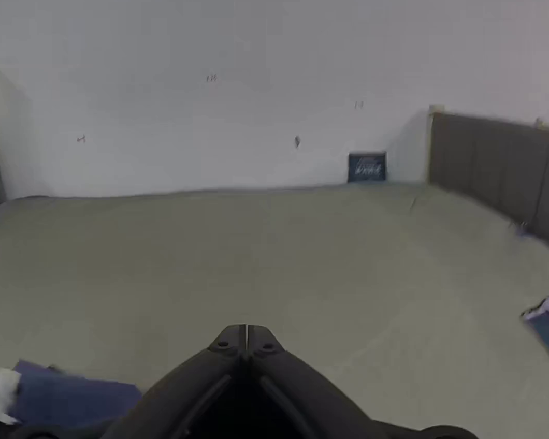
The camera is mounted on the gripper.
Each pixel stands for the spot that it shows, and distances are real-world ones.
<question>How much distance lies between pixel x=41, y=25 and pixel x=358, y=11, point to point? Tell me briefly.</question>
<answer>Somewhere around 147.9 centimetres.</answer>
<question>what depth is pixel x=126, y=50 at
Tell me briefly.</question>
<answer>I'd estimate 99.5 centimetres.</answer>
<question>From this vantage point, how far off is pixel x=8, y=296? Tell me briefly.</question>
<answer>Roughly 44.8 centimetres.</answer>
